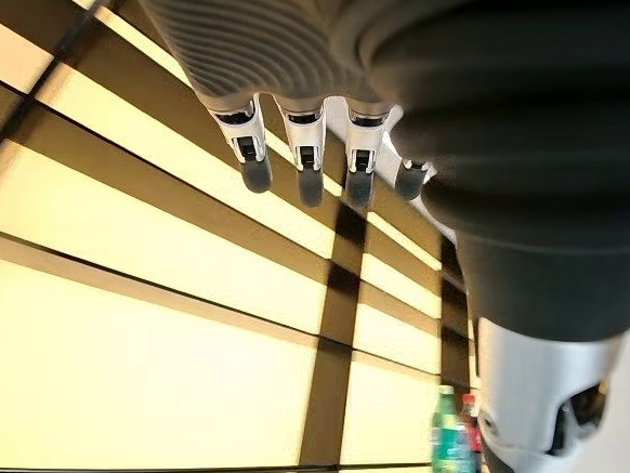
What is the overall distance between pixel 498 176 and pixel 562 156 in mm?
11

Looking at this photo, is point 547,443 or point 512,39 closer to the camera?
point 512,39

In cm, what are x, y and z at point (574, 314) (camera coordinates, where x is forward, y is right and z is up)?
(8.1, 6.4, -1.9)

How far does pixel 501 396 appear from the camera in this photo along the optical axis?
0.366 feet

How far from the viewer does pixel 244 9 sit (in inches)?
2.94

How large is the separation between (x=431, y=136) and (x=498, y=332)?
65mm

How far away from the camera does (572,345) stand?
91mm

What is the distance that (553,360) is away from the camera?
9.6cm

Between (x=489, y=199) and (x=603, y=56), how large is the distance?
0.029m

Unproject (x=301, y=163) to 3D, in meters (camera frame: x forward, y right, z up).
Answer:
(0.176, -0.007, 0.037)

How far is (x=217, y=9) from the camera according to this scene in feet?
0.251

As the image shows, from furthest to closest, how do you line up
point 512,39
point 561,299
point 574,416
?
point 574,416
point 561,299
point 512,39

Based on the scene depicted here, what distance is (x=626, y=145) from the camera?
0.058 metres

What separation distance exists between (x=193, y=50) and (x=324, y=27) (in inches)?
1.49

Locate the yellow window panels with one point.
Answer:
(133, 359)

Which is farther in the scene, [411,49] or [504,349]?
[504,349]

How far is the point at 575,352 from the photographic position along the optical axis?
92 mm

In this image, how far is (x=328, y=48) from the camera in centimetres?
7.7
